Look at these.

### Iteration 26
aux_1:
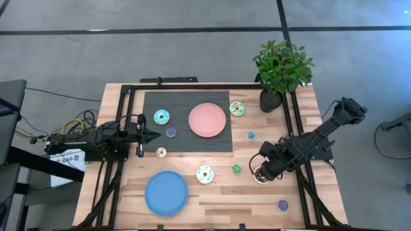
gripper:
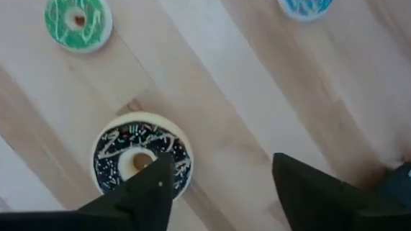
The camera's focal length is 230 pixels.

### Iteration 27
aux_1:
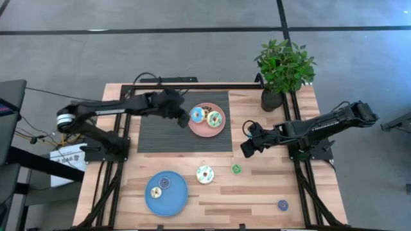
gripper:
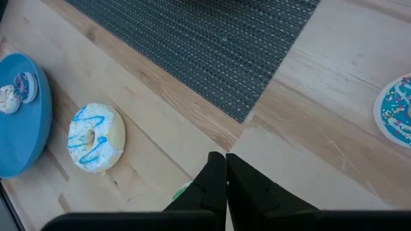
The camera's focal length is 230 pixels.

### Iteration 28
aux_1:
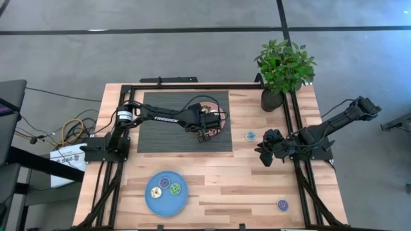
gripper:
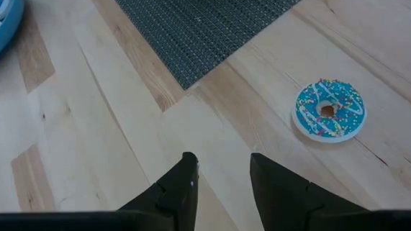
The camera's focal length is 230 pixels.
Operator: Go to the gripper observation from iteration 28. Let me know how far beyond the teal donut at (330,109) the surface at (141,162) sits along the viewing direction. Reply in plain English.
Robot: 36 millimetres behind.
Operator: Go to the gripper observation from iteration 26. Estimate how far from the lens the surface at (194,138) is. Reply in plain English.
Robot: Around 209 millimetres.
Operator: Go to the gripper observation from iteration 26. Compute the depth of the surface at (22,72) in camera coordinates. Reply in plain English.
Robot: I'd estimate 192 millimetres.
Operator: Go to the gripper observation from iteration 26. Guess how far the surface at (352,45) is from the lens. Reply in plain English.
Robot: That's 215 millimetres.
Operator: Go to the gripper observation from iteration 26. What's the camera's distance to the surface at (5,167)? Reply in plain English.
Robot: Its depth is about 197 millimetres.
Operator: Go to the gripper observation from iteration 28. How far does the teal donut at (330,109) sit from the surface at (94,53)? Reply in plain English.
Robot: It's about 262 millimetres.
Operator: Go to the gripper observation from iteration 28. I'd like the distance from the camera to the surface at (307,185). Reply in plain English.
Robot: The camera is 73 millimetres from the surface at (307,185).
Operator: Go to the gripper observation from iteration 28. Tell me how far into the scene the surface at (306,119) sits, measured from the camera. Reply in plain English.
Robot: 166 millimetres, roughly.
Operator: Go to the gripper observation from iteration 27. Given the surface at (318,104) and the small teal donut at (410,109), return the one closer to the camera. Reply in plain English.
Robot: The small teal donut at (410,109), it seems.
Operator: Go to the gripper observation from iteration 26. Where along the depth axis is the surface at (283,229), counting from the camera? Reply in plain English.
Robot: 223 millimetres or so.
